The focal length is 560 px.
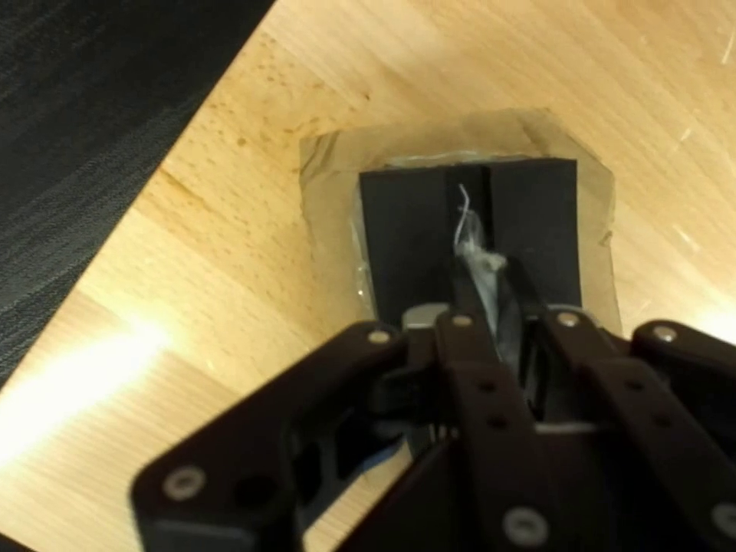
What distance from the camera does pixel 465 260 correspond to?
165mm

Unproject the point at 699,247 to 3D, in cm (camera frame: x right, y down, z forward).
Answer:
(14.3, -1.2, 23.8)

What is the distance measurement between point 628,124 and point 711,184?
0.05m

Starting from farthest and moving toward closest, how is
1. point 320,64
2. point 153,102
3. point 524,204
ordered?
1. point 153,102
2. point 320,64
3. point 524,204

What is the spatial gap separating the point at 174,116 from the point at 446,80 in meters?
0.94

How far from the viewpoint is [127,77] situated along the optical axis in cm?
102.5

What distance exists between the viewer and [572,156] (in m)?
0.18

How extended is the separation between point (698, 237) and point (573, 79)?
0.289 feet

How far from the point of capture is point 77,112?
3.408 ft

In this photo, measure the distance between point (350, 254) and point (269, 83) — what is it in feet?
0.27

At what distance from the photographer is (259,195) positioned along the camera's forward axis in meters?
0.23

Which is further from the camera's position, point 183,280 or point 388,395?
point 183,280

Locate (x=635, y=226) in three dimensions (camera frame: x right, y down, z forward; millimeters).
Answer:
(114, -21, 235)

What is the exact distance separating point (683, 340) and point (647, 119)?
0.14 meters

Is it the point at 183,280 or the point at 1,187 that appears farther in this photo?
the point at 1,187

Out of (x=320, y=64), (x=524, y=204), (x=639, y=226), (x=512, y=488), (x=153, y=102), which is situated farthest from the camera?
(x=153, y=102)

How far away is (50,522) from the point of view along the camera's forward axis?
262 millimetres

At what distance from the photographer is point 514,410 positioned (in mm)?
89

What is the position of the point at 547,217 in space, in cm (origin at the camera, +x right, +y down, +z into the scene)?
(5.3, -1.7, 16.4)

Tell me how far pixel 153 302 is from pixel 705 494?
214 millimetres

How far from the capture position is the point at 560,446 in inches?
3.52

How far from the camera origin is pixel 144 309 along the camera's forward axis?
0.24 m

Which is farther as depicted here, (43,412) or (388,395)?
(43,412)
